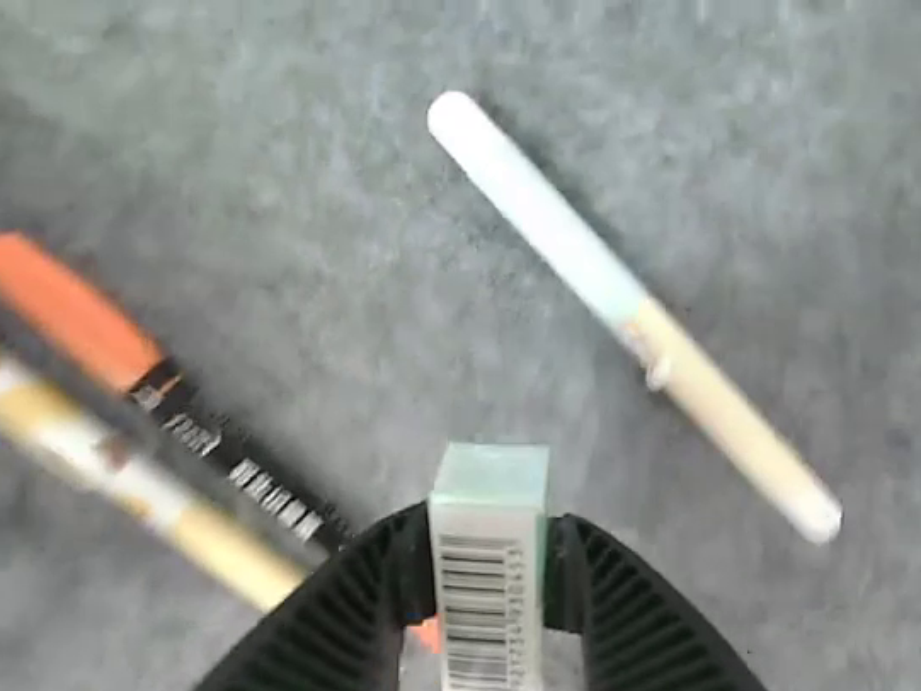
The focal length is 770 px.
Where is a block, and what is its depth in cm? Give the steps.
Pixel: (489, 640)
Edge pixels: (440, 625), (542, 626)
Span in pixels = √((542 - 440)² + (626 - 625)²) = 102 px
Actual span ≈ 1.7 cm
Distance = focal length × actual span / span in pixels = 770 × 1.7 / 102 = 12.8 cm
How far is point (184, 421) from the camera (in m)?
0.176
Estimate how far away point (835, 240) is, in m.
0.189
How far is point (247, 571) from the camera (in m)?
0.184
